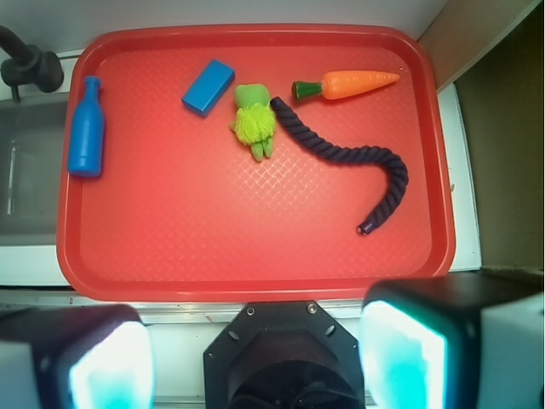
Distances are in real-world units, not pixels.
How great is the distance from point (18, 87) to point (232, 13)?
0.26m

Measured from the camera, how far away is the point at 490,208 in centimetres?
28.5

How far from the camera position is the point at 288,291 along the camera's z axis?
0.870ft

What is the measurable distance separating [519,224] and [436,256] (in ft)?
0.27

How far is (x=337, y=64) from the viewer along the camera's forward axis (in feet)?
1.03

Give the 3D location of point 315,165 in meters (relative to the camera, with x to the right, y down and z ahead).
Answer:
(0.060, -0.045, 0.298)

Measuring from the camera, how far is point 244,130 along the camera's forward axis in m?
0.28

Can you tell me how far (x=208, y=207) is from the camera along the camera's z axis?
28.9 centimetres

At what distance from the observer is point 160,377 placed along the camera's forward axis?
10.74 inches

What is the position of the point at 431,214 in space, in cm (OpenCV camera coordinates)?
(18.6, 0.6, 29.5)

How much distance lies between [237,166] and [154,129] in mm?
97

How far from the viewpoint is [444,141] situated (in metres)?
0.30

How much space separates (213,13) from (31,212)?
0.948 ft

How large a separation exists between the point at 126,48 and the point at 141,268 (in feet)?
0.80

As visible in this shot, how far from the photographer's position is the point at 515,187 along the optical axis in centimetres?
25.0

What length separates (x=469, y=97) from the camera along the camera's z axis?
298 millimetres

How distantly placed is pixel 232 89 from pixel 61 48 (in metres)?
0.21

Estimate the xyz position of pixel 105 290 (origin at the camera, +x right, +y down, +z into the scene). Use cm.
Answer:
(-15.0, 7.9, 26.7)
